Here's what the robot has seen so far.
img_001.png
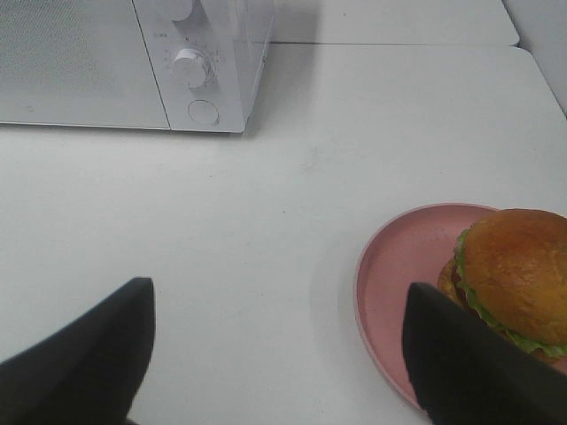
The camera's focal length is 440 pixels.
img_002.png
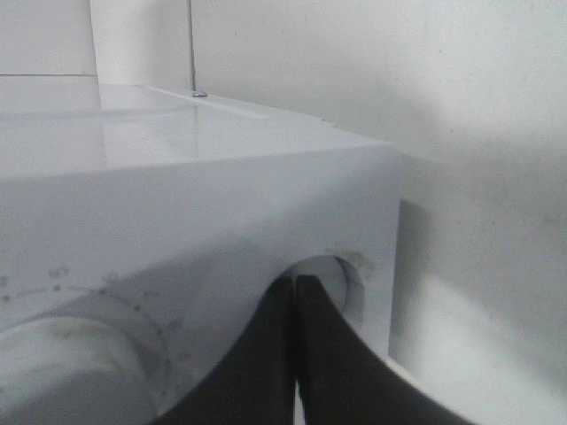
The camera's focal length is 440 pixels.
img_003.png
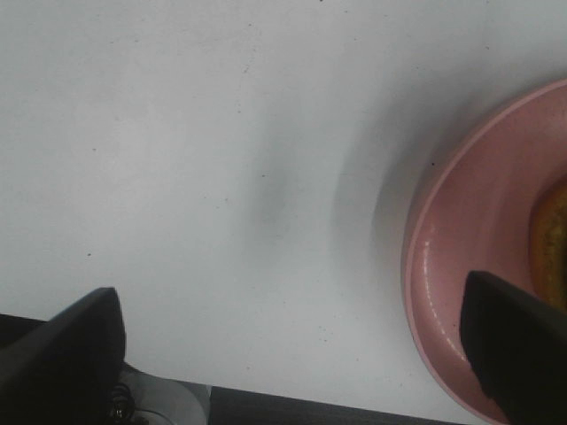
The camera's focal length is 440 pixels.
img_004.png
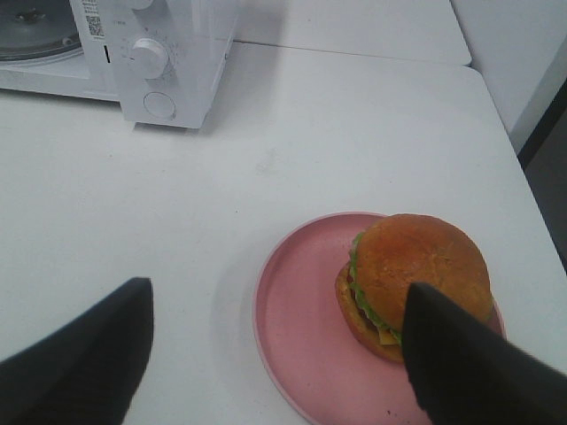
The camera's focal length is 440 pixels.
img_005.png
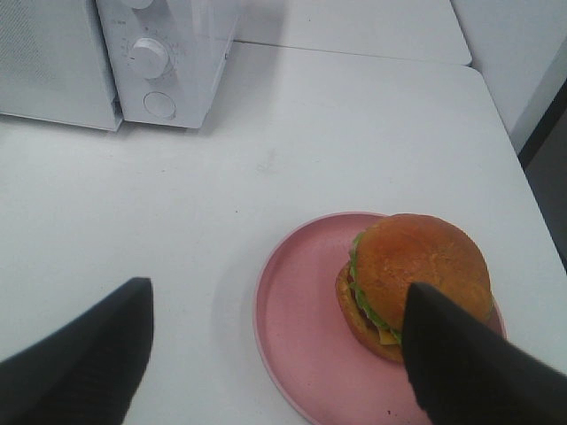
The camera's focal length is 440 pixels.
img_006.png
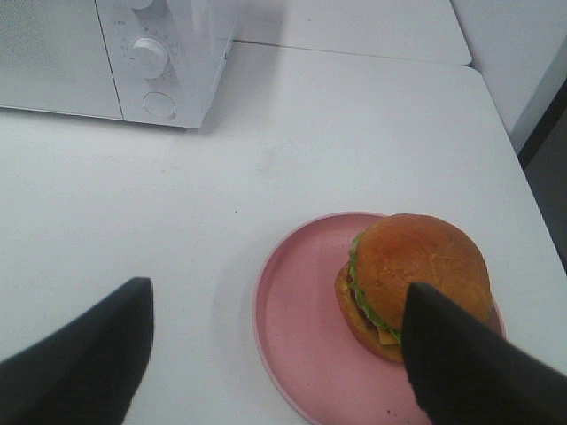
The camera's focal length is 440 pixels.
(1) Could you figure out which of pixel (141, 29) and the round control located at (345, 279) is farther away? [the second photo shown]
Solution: pixel (141, 29)
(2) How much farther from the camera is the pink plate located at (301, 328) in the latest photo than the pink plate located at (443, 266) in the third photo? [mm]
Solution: 112 millimetres
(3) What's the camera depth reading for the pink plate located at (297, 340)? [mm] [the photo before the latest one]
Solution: 364 millimetres
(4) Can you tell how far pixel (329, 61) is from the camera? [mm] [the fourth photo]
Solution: 675 millimetres
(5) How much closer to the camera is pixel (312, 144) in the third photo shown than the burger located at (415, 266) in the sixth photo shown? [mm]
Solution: 67 millimetres
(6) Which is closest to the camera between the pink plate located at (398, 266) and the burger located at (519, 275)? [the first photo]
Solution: the burger
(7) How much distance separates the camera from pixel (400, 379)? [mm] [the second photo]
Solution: 75 millimetres
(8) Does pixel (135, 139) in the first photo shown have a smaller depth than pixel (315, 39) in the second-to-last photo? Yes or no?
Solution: yes
